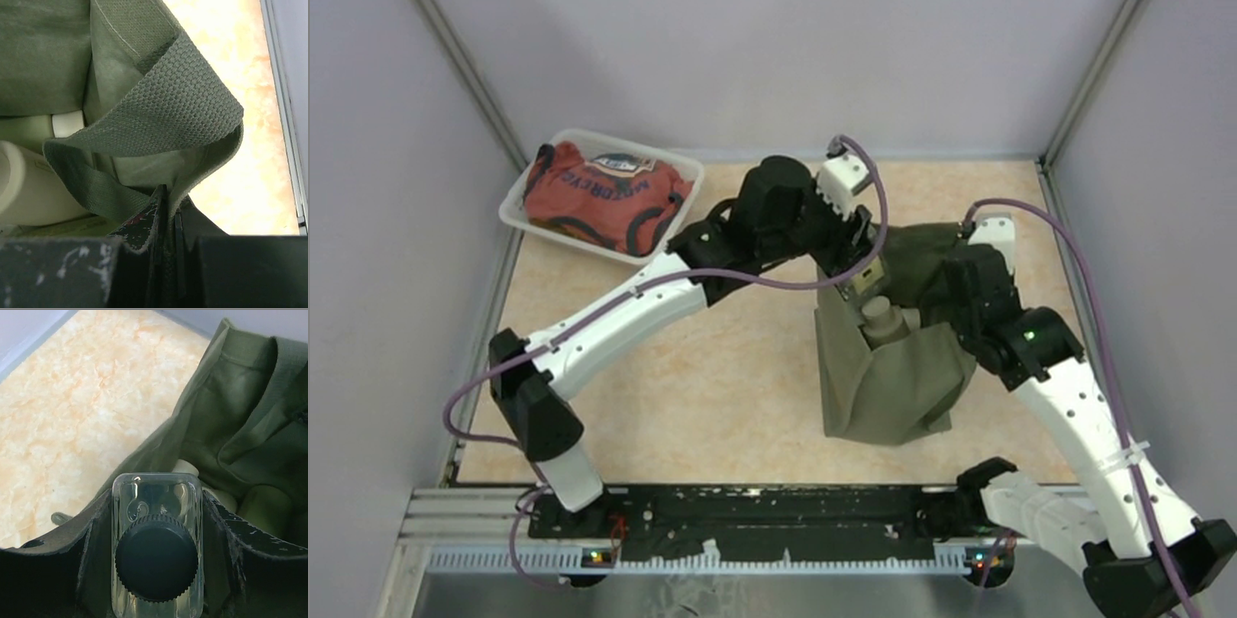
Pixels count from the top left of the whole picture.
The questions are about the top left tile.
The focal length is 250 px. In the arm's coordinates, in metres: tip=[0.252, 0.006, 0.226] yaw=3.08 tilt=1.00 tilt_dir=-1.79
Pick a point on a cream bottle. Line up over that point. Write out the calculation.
Cream bottle: at (11, 182)
Where the gripper would land: (171, 190)
Error right in the image ~ -0.112 m
Error up in the image ~ 0.003 m
Image right, in the arm's axes = (cos(yaw), sin(yaw)) = (cos(3.08), sin(3.08)) = (-0.998, 0.062)
Image up, in the arm's axes = (-sin(yaw), cos(yaw)) = (-0.062, -0.998)
Move = error right * image right + error up * image up = -0.112 * (-0.998, 0.062) + 0.003 * (-0.062, -0.998) = (0.112, -0.010) m
New position = tip + move = (0.252, 0.006) + (0.112, -0.010) = (0.364, -0.004) m
Distance to move = sqrt(0.112**2 + (-0.010)**2) = 0.112 m
Lined up before moving (within 0.02 m)? 0.112 >= 0.02, so no
